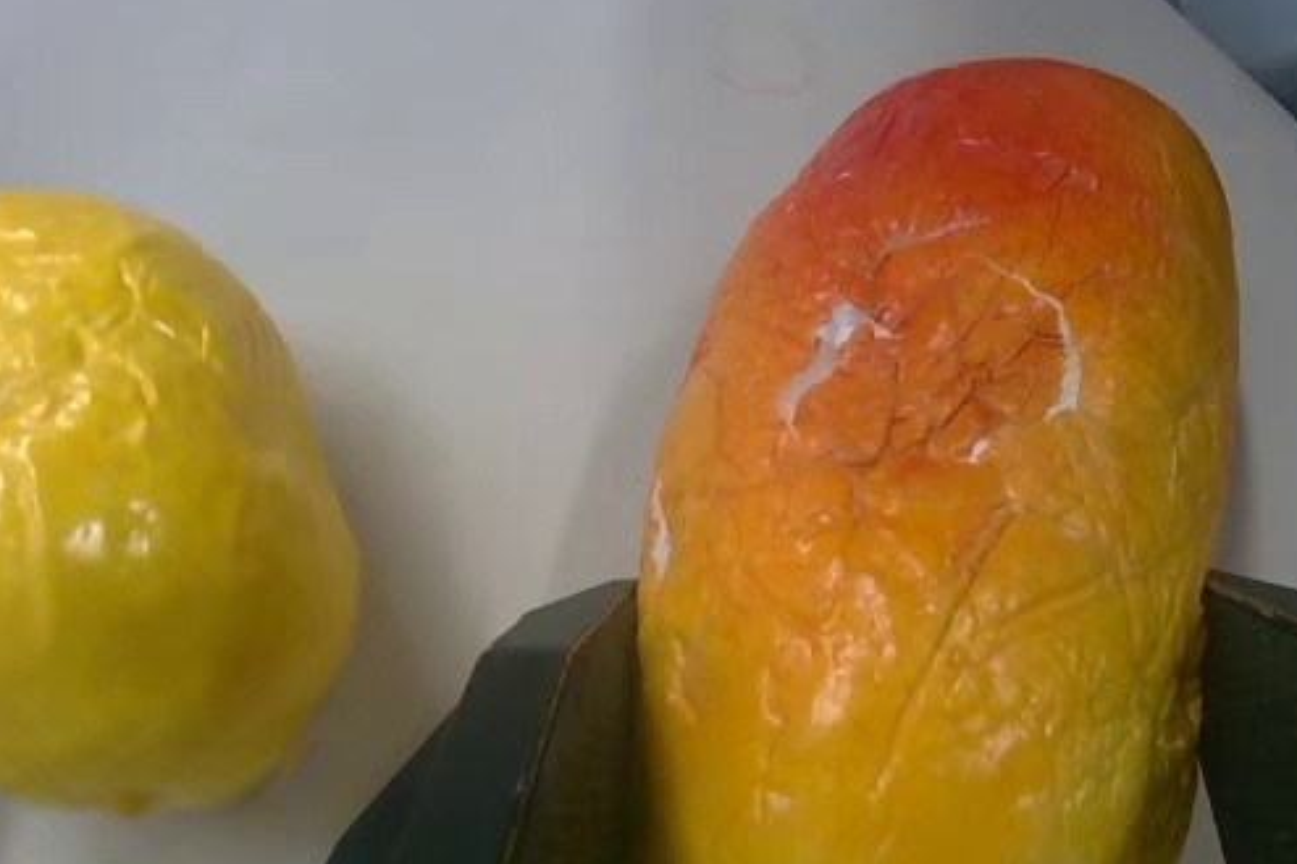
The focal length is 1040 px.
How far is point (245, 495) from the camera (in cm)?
9.2
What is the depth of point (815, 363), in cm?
8.4
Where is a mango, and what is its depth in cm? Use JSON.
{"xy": [935, 610], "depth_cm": 7.4}
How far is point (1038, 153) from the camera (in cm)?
9.1
